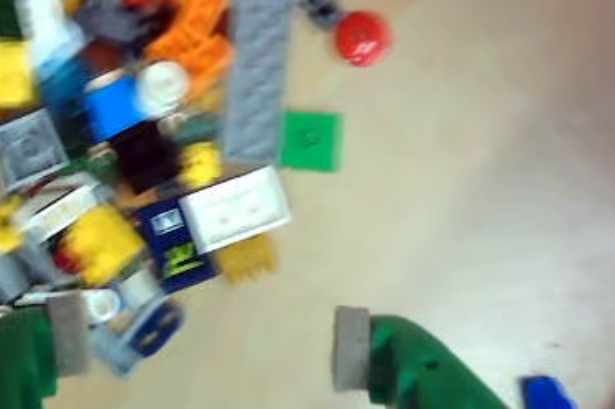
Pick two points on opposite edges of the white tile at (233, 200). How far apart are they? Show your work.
True size ≈ 1.9 cm
Opposite edges: (226, 181), (247, 237)
Apparent size = √((247 − 226)² + (237 − 181)²) = 60 px
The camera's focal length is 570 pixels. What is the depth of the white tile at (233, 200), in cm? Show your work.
Depth = focal length × true size ÷ apparent size = 570 × 1.9 ÷ 60 = 18.1 cm
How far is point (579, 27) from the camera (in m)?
0.179
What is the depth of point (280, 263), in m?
0.179
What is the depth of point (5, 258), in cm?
17.7
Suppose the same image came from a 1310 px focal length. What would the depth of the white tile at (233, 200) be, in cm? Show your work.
Depth = focal length × true size ÷ apparent size = 1310 × 1.9 ÷ 60 = 41.5 cm
